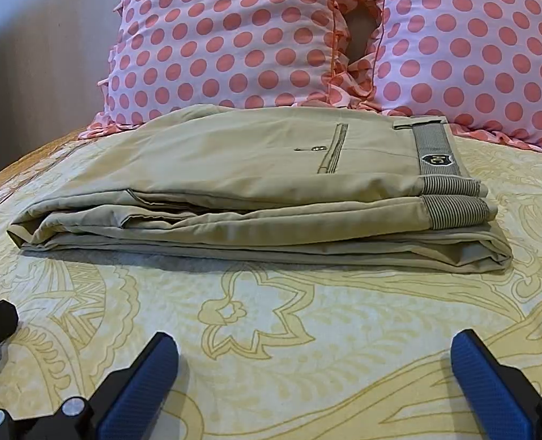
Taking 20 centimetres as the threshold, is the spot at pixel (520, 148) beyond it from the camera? Yes
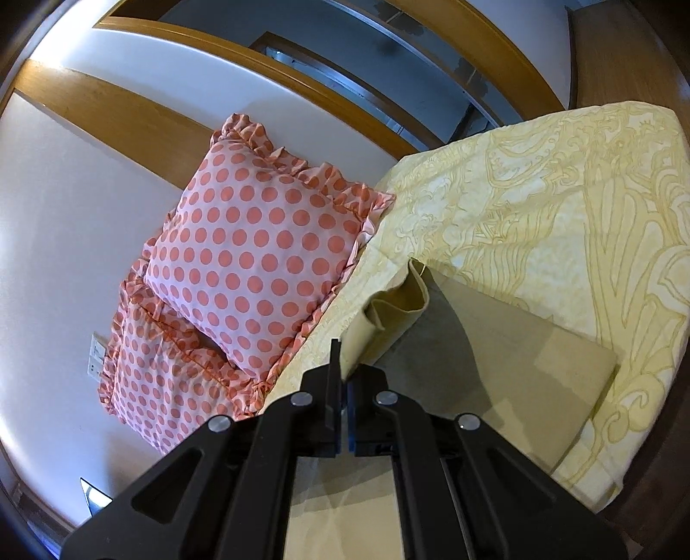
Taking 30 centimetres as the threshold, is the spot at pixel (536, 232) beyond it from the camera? No
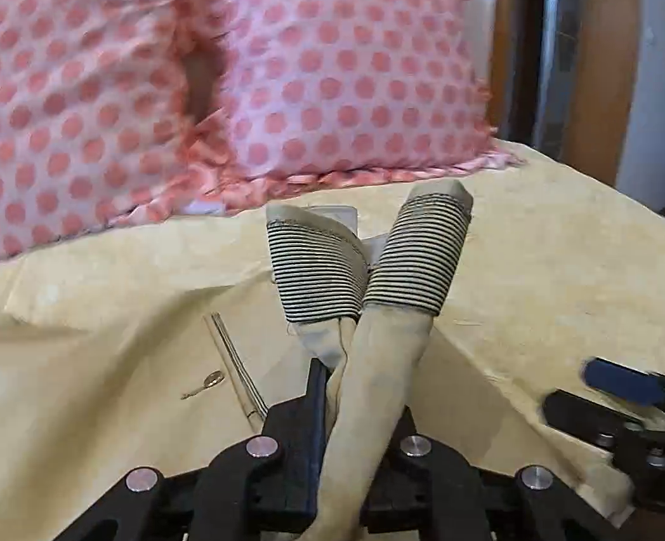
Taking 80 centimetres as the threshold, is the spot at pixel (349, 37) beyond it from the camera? No
